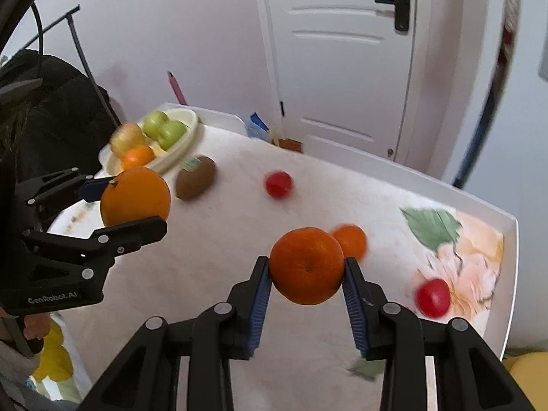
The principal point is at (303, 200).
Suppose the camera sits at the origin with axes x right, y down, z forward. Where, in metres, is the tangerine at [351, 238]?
(0.038, 0.027, 0.187)

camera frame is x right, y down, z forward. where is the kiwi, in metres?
(-0.129, -0.032, 0.252)

